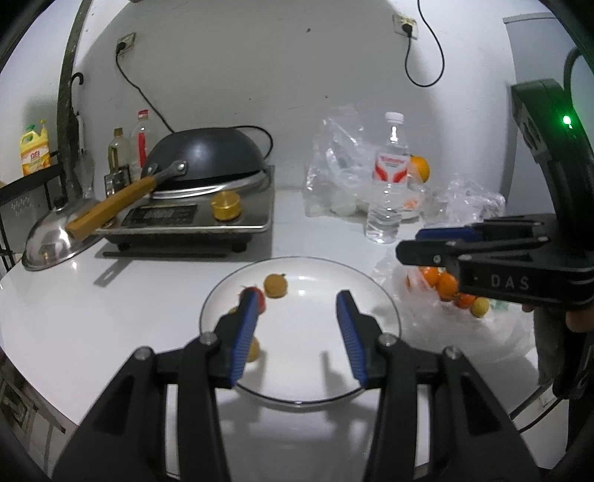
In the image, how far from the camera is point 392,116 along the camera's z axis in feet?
1.001

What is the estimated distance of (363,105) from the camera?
0.590m

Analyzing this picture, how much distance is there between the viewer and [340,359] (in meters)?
0.171

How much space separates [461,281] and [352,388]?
0.113 meters

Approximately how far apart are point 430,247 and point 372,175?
259mm

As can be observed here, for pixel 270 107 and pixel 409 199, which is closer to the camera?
pixel 409 199

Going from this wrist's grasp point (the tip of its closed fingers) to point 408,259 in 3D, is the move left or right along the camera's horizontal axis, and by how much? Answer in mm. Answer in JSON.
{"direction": "right", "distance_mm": 82}

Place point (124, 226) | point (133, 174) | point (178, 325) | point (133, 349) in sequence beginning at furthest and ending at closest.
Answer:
point (133, 174) > point (124, 226) > point (178, 325) > point (133, 349)

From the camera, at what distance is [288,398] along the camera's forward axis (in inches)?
5.34

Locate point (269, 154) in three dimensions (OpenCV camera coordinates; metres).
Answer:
(-0.077, -0.260, 0.658)

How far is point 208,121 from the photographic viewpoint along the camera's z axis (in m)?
0.600

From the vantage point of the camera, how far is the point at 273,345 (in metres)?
0.183

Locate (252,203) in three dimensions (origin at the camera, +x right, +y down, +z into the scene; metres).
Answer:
(-0.060, -0.051, 0.314)

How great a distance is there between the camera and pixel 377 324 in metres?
0.088

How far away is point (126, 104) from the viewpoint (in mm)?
531

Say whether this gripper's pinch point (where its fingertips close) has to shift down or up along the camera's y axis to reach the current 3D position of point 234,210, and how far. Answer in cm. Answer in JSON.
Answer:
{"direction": "up", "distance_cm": 7.1}

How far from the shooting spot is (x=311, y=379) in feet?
0.501

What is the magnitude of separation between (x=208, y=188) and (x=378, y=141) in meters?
0.551

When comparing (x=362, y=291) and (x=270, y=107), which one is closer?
(x=362, y=291)

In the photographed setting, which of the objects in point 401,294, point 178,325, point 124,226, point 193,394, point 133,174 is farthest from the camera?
point 133,174

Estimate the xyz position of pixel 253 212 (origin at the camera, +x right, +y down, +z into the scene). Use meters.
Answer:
(-0.055, -0.036, 0.296)

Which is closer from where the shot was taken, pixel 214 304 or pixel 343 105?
pixel 214 304

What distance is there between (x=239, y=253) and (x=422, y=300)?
0.856 ft

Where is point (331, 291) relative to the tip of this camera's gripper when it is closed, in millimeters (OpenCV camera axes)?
(41, 23, 117)

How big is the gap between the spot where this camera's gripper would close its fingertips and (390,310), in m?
0.113

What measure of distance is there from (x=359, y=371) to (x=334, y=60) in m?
0.751

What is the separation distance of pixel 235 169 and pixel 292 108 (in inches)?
12.97
